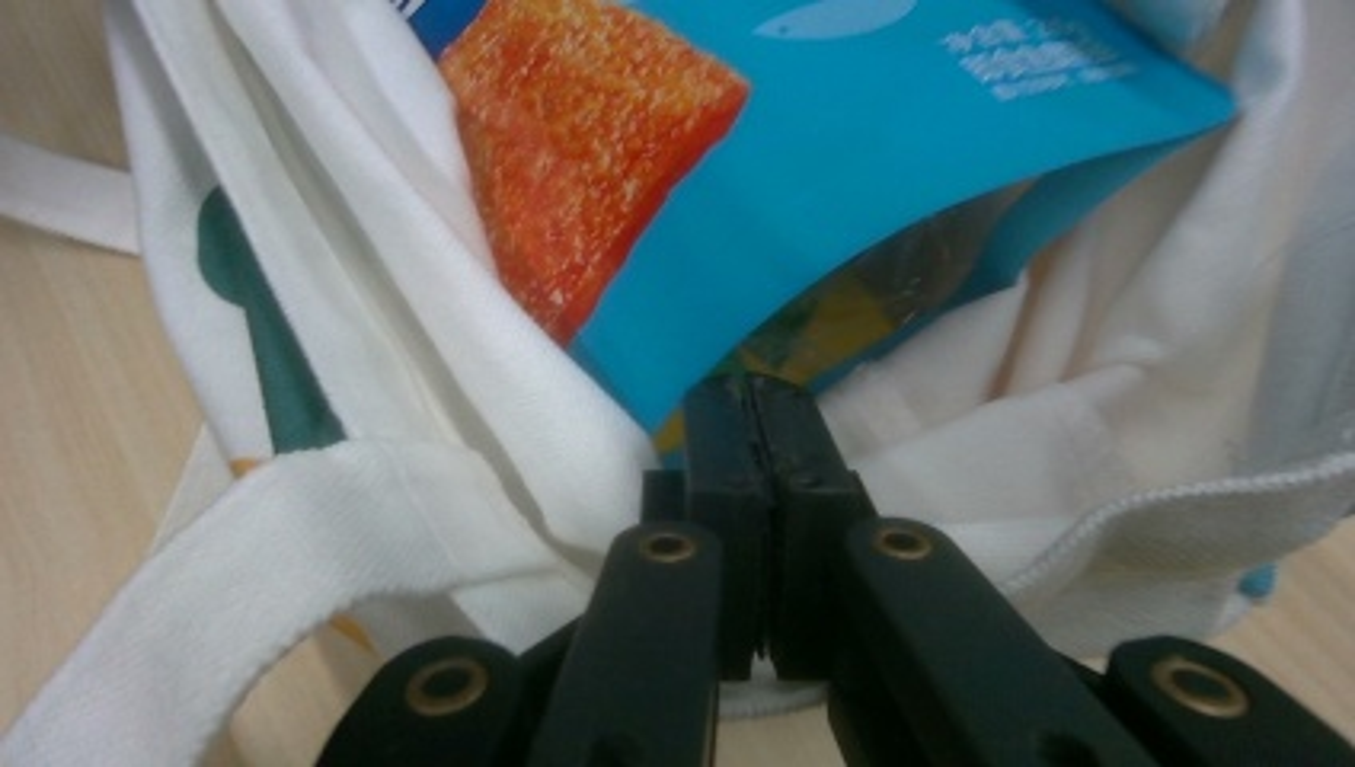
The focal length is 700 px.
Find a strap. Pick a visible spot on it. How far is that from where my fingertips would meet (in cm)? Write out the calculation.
Where the fingertips would meet: pixel (730, 436), depth ≈ 11.2 cm
Strap: pixel (68, 196), depth ≈ 19.8 cm
Forward = object depth - fingertip depth = 19.8 - 11.2 = 8.6 cm
Right of the fingertips ≈ -18.3 cm
Down from the fingertips ≈ -6.3 cm
Distance = sqrt(forward^2 + right^2 + down^2) = sqrt(8.6^2 + (-18.3)^2 + (-6.3)^2) = 21.2 cm
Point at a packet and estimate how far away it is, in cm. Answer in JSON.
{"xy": [944, 126], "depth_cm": 11.4}
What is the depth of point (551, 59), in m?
0.131
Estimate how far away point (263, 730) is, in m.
0.155
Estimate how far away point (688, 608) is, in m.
0.061
